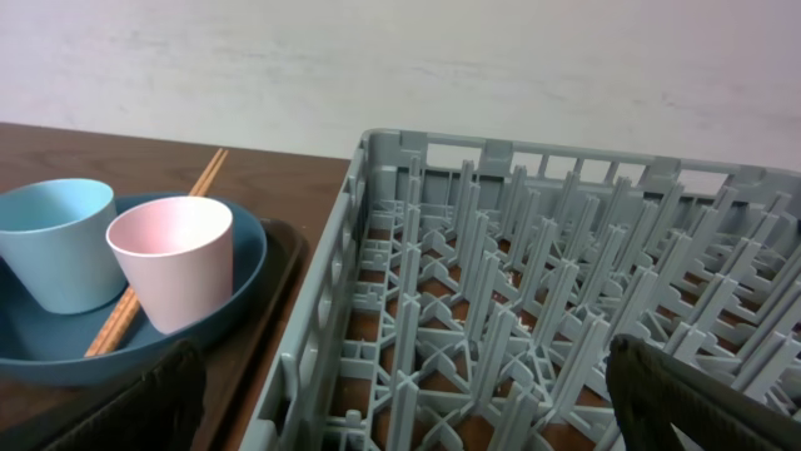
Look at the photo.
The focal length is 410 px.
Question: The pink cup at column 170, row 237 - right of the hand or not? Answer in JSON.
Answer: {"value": false}

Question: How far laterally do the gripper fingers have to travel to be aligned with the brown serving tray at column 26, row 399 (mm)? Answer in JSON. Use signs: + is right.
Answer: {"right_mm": -231}

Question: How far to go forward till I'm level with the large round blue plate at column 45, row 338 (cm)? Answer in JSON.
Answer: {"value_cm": 15.3}

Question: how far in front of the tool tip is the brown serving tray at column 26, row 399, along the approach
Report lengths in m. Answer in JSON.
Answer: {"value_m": 0.110}

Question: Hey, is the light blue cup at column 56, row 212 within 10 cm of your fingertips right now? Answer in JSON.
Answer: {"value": false}

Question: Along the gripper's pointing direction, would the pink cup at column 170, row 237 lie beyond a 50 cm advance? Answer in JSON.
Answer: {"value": false}

